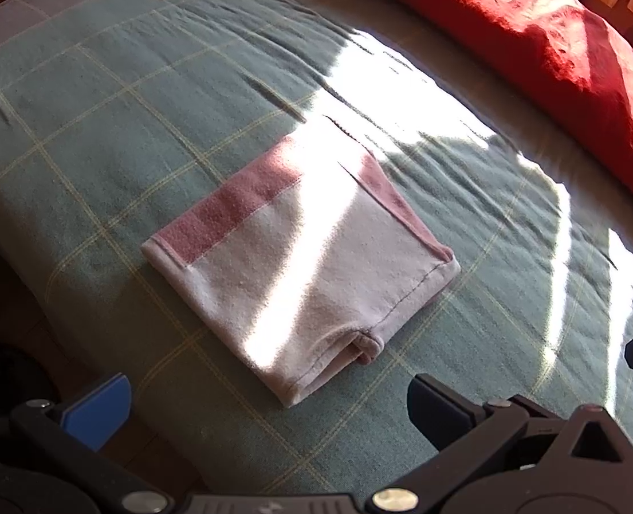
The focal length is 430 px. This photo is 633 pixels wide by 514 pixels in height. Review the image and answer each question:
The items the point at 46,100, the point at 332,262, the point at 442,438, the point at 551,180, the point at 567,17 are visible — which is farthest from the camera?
the point at 567,17

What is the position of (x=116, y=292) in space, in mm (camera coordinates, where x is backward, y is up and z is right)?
(-391, -35, -198)

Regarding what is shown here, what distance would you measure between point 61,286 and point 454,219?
477 millimetres

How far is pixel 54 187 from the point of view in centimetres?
42.0

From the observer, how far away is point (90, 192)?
0.426 meters

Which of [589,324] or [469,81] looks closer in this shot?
[589,324]

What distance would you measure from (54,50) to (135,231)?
1.249ft

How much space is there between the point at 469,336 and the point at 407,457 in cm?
15.9

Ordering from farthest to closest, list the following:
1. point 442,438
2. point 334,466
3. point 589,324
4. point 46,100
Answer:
point 589,324, point 46,100, point 334,466, point 442,438

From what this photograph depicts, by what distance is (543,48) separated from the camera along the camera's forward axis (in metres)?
0.655

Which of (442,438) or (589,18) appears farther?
(589,18)

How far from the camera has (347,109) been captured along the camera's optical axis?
22.87 inches

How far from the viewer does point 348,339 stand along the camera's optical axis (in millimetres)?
360

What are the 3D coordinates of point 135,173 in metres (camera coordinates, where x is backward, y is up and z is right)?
(-0.447, 0.097, -0.203)

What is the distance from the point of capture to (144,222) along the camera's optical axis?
42.5 cm

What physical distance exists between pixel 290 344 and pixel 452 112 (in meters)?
0.486

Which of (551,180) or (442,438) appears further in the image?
(551,180)

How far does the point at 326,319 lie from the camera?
0.376 meters

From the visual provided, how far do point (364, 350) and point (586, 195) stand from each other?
56.8cm

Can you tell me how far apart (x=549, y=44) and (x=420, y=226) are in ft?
1.761

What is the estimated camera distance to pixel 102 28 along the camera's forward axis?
0.558 metres

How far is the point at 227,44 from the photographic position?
588 mm

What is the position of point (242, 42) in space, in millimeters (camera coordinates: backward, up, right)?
(-600, 337, -108)
